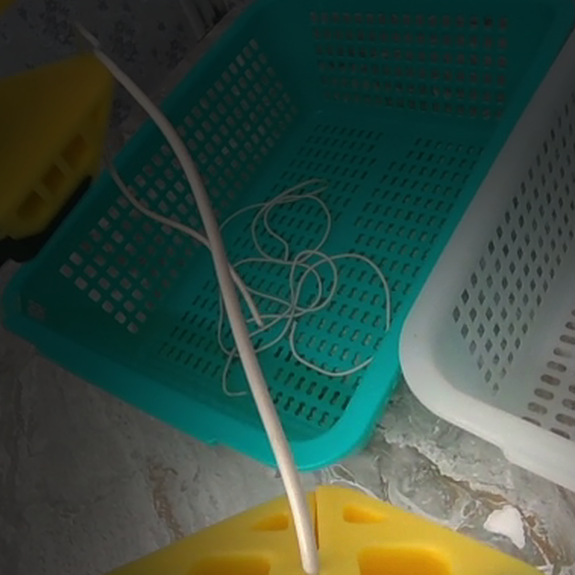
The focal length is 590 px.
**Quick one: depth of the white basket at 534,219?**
327 millimetres.

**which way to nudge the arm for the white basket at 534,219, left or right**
Right.

